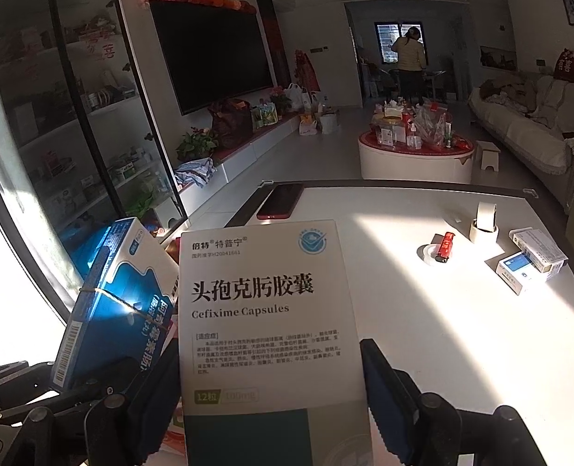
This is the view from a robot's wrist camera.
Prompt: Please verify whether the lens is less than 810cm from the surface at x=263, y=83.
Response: Yes.

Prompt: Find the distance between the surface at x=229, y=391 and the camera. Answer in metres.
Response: Close to 0.087m.

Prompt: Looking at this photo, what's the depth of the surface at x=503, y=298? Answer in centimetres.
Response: 32.0cm or so.

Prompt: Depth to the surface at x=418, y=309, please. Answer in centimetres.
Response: I'd say 34.1cm.

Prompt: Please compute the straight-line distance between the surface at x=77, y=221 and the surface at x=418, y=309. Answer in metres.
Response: That's roughly 1.530m.

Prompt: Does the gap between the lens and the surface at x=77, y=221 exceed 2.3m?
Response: No.

